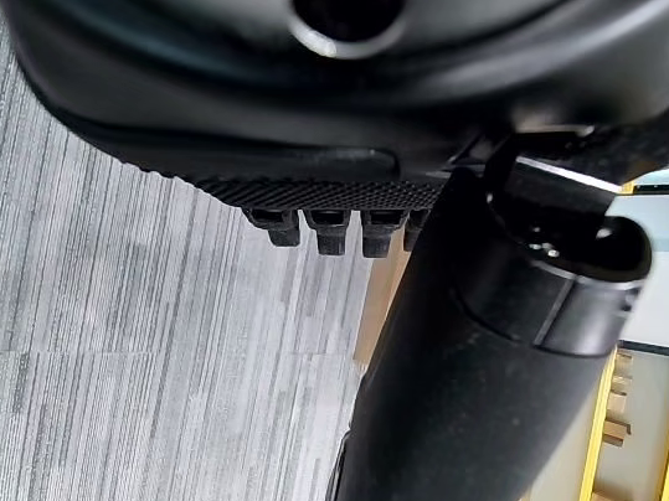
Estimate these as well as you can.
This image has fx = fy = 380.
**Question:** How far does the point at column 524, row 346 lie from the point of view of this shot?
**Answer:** 5.8 cm

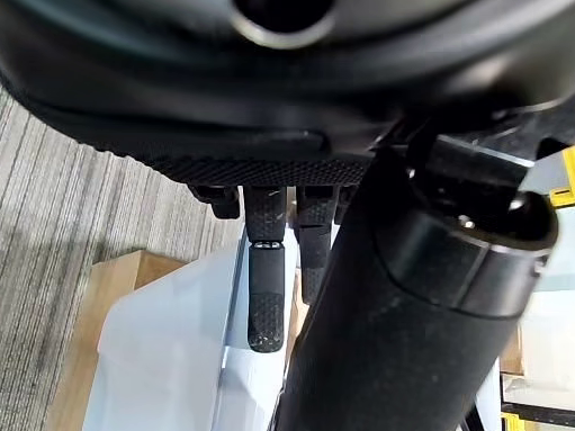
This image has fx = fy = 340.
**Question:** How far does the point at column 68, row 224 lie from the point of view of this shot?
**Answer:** 50.6 cm

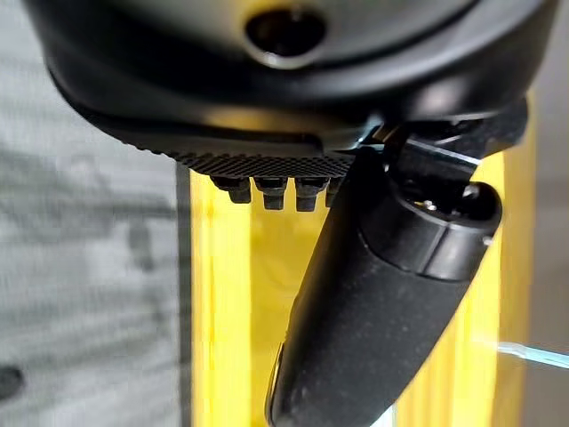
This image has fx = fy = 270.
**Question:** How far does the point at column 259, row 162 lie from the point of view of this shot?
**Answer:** 8.5 cm

